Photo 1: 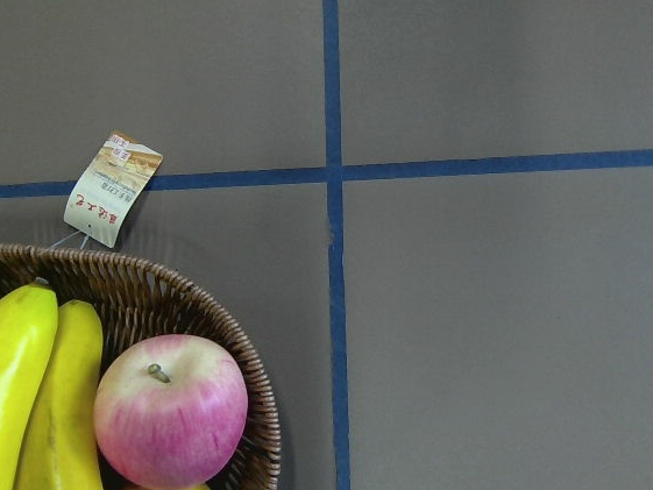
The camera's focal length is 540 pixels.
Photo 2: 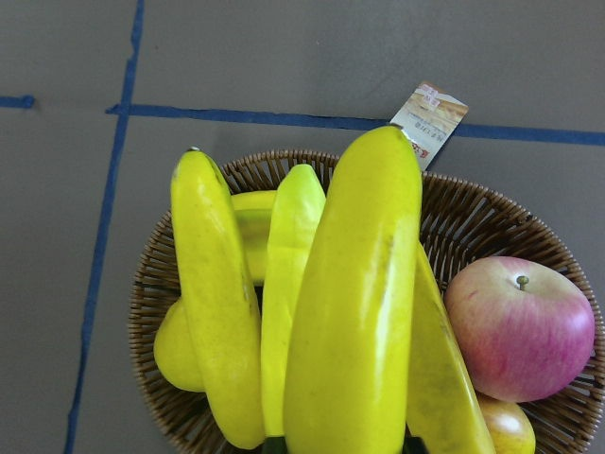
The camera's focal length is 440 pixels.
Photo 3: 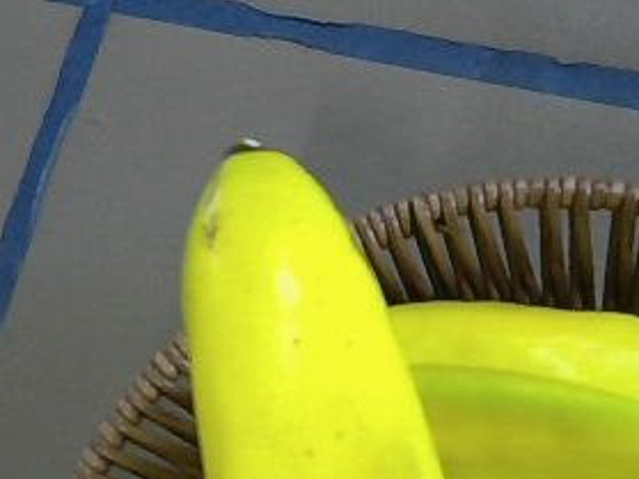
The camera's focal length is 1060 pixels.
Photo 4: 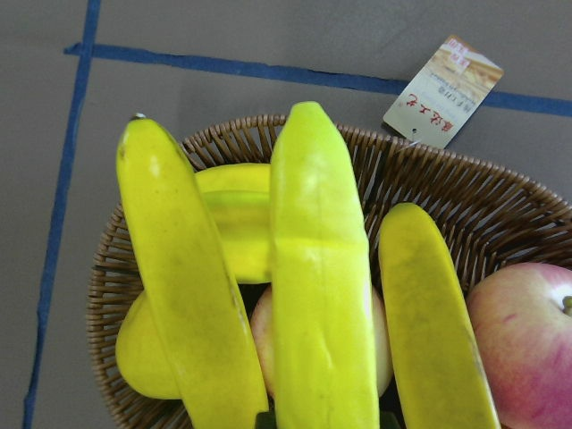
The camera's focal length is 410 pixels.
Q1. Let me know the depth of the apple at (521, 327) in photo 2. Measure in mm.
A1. 242

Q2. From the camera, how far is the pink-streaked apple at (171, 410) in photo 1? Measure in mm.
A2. 270

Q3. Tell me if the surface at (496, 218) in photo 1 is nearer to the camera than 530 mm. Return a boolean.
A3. true

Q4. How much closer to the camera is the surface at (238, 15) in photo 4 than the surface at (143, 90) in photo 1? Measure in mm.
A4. 84

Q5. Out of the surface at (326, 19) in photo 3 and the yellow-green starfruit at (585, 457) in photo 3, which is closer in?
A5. yellow-green starfruit at (585, 457) in photo 3

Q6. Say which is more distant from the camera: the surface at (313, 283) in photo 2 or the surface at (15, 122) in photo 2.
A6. surface at (15, 122) in photo 2

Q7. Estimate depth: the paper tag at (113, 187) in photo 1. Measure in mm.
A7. 359

